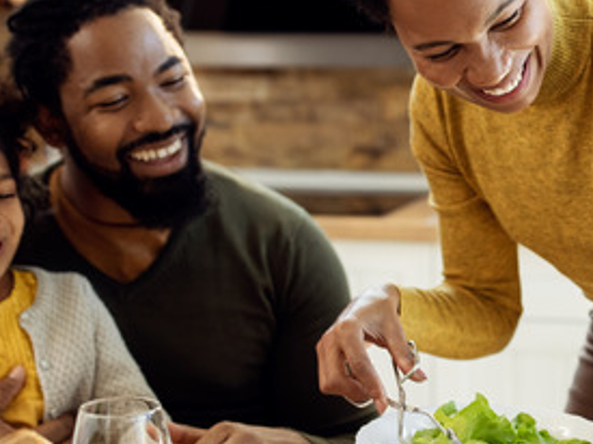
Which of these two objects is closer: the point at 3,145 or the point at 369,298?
the point at 369,298

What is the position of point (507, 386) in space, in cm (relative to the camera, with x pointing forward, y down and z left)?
(285, 36, -46)

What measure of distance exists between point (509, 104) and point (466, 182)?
343 mm

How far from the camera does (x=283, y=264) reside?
1907 mm

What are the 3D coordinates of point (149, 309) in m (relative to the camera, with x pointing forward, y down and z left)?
(1.88, 0.12, 0.20)

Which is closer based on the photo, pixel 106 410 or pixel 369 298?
pixel 106 410

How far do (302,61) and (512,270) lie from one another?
173 cm

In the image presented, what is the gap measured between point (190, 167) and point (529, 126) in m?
0.53

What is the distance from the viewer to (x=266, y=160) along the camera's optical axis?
142 inches

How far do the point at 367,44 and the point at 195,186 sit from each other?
158 centimetres

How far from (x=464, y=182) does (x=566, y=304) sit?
113 cm

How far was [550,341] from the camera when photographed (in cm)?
280

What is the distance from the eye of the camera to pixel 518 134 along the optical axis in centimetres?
156

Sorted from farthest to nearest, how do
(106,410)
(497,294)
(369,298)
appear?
(497,294) → (369,298) → (106,410)

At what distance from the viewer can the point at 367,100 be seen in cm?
353

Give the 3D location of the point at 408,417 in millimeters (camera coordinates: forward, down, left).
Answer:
(1332, 199, -114)

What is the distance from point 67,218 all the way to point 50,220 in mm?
25

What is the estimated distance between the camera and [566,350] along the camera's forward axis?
2795 mm

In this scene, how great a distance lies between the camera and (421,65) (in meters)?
1.37

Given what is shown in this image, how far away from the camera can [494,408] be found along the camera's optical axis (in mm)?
1384

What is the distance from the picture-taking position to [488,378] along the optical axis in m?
2.86

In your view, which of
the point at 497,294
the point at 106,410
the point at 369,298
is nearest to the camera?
the point at 106,410
